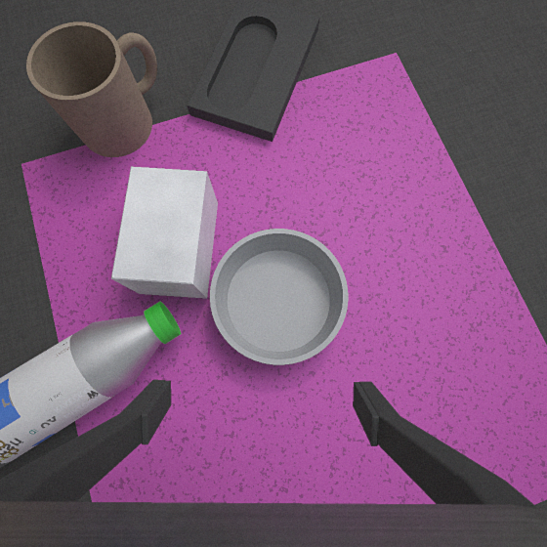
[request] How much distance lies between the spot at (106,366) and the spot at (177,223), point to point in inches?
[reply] 4.4 inches
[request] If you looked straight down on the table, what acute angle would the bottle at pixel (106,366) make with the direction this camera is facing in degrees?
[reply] 57°
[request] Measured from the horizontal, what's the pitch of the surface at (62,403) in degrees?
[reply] 38°
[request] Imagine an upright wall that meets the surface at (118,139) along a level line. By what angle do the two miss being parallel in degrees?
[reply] 1°
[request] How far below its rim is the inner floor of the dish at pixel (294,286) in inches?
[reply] 1.0 inches
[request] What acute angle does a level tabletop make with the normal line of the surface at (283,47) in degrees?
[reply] 90°
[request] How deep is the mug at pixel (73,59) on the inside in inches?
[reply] 3.0 inches
